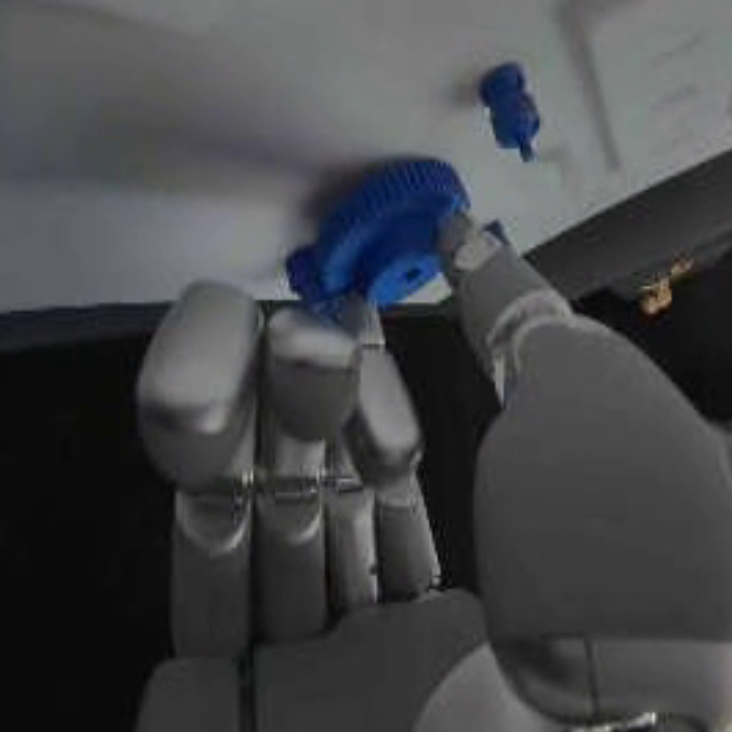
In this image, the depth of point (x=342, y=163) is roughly 11.0 cm.
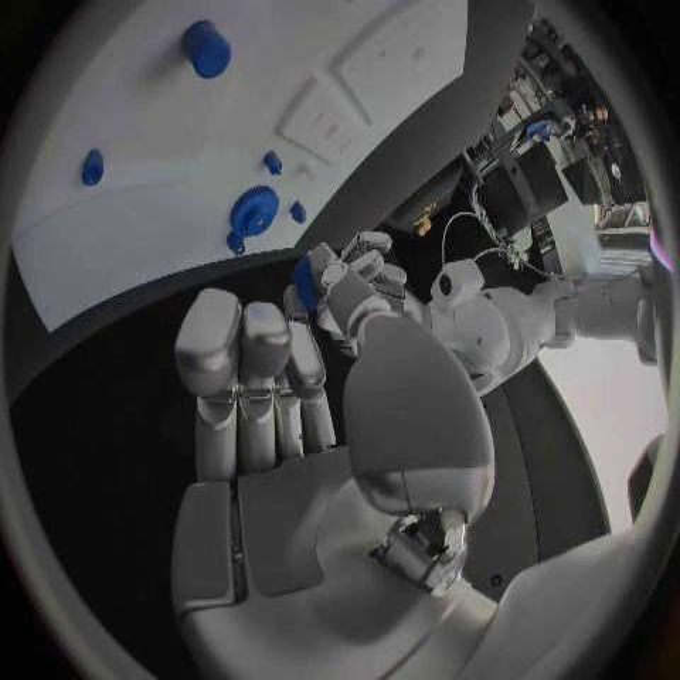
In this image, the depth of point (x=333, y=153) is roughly 18.8 cm.
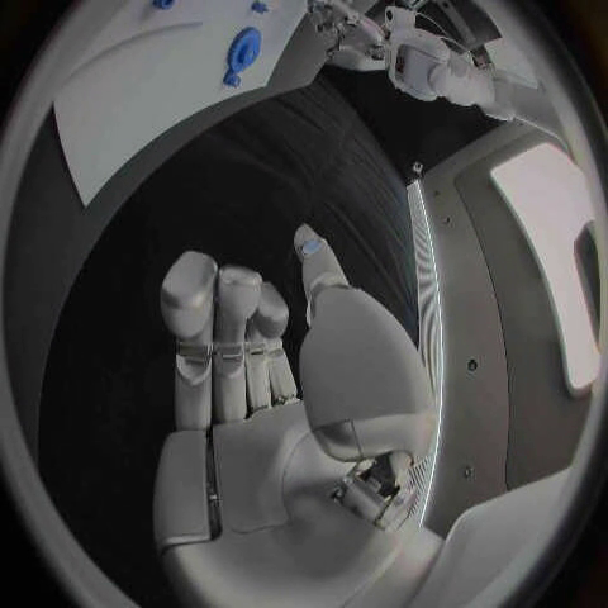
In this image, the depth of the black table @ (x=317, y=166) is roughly 100.4 cm.
